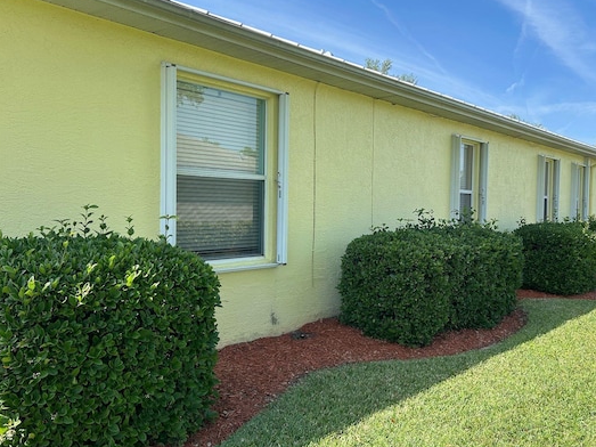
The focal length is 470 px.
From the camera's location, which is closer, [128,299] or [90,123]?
[128,299]

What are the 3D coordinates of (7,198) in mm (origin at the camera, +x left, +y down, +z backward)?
(2186, -185, -3591)

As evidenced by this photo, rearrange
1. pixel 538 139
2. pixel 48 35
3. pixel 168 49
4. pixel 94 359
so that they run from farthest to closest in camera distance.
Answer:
pixel 538 139 → pixel 168 49 → pixel 48 35 → pixel 94 359

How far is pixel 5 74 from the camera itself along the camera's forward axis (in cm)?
352

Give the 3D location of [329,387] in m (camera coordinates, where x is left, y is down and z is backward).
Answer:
(-0.27, 1.38, -3.99)

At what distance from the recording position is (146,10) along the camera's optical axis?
3.82 metres

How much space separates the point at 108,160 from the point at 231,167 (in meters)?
1.29

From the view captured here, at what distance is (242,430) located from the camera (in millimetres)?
3250

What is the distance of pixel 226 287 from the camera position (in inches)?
192

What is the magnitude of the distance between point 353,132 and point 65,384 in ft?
15.6

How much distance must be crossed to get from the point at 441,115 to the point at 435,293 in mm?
3674

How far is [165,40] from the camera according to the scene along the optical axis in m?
4.33

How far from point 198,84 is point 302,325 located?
301 centimetres

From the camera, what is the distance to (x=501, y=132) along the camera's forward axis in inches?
366

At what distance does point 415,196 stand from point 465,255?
6.73 feet

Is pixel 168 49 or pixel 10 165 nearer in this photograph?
pixel 10 165

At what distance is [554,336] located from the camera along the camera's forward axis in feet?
17.9

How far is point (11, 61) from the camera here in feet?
11.6

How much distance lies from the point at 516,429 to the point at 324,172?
11.7ft

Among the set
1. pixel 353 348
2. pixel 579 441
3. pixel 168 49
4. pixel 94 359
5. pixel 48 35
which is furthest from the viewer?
pixel 353 348

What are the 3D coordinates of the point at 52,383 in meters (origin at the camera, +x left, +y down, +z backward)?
(1.25, 0.82, -2.44)

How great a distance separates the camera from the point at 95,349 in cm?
254

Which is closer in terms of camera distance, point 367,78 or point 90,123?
point 90,123
